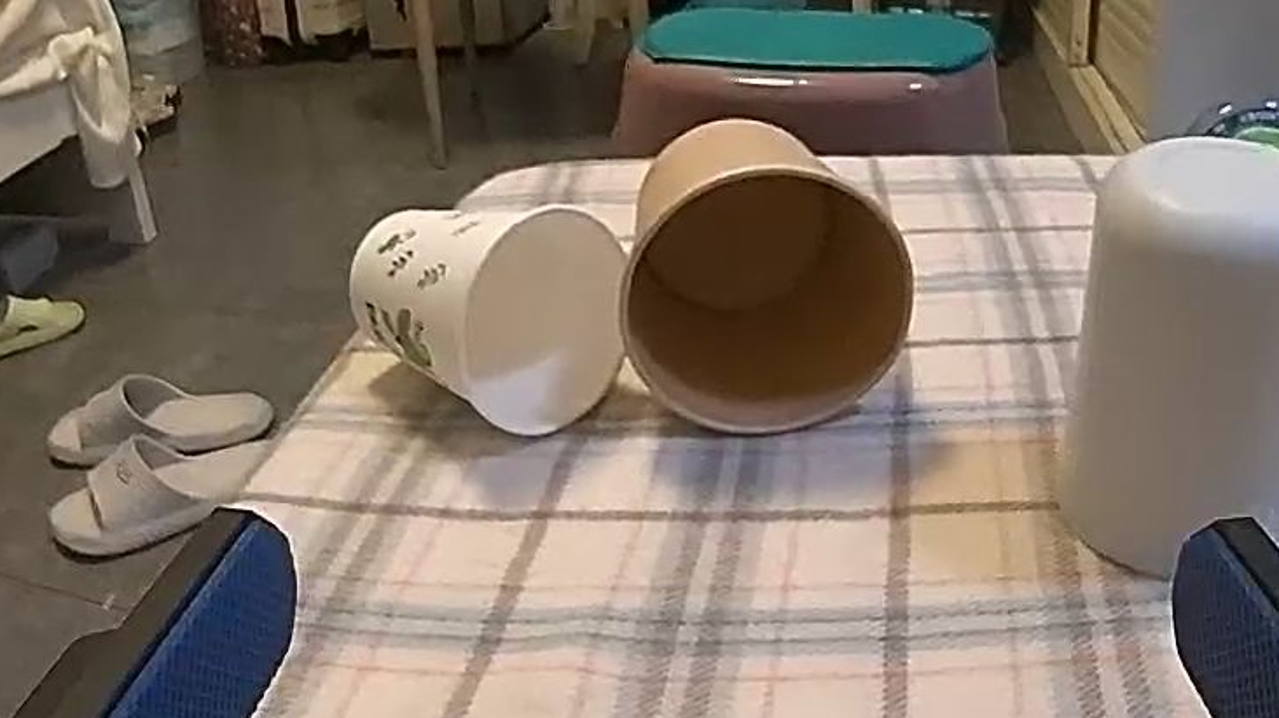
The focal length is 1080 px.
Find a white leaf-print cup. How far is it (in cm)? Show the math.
Location: (493, 308)
Edges: (488, 210), (488, 421)
Span in the image = 421 - 210 = 211 px
Physical span ≈ 6.4 cm
Depth = focal length * physical span / span in the image = 1080 * 6.4 / 211 = 32.8 cm
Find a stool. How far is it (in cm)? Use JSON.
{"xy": [816, 81], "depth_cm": 85.0}
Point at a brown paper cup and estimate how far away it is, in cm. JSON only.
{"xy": [764, 273], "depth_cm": 39.4}
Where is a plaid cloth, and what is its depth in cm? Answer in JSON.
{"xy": [773, 683], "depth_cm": 23.6}
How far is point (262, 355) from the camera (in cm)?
135.0
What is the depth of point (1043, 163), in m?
0.521
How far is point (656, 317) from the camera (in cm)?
35.5
